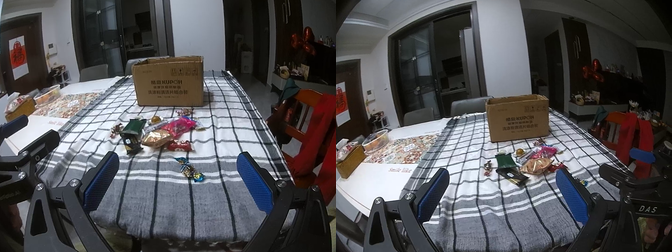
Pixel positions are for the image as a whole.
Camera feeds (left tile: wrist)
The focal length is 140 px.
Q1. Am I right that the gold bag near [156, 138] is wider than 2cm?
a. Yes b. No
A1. a

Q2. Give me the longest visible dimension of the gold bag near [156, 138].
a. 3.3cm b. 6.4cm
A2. b

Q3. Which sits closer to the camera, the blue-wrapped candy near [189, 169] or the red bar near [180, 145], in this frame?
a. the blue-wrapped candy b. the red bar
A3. a

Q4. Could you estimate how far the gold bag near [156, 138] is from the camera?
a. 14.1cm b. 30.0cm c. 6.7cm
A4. b

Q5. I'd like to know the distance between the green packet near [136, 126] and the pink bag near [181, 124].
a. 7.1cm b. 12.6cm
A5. b

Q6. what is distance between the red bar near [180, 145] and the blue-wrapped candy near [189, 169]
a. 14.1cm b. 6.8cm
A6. b

